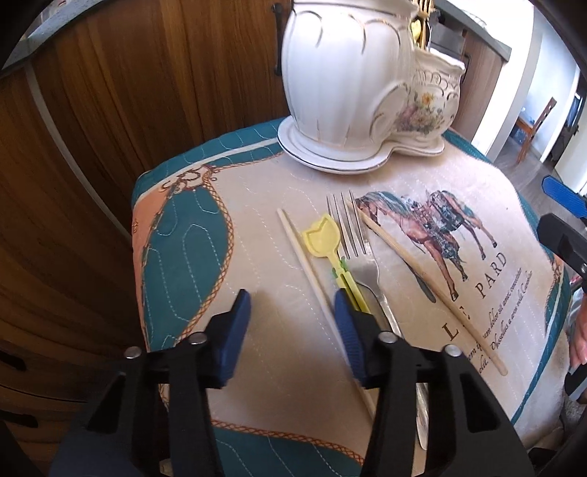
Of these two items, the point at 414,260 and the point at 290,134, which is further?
the point at 290,134

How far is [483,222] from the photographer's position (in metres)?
0.159

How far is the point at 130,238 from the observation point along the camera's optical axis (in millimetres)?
484

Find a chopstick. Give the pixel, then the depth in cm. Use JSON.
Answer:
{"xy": [305, 264], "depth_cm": 13.7}

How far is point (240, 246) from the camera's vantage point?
0.473ft

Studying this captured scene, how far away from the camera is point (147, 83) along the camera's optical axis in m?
0.250

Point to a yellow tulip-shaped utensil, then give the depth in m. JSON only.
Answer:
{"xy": [323, 237], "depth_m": 0.142}

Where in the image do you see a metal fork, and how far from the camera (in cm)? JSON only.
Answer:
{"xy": [352, 235], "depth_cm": 15.0}

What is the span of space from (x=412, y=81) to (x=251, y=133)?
158 millimetres

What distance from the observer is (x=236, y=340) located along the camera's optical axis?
3.36 inches

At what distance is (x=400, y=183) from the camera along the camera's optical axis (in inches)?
7.08

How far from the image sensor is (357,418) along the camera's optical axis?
0.089 meters

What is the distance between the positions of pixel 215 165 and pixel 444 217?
20.4cm

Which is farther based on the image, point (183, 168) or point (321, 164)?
point (183, 168)

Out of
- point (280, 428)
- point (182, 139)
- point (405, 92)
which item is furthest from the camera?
point (182, 139)

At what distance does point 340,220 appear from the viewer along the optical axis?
157mm

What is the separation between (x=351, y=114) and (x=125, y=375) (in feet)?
0.557

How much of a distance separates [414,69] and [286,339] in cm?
19.0

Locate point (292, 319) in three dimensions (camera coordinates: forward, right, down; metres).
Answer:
(0.121, 0.001, 0.044)

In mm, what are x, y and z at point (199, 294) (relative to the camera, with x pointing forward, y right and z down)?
(125, -55, 32)
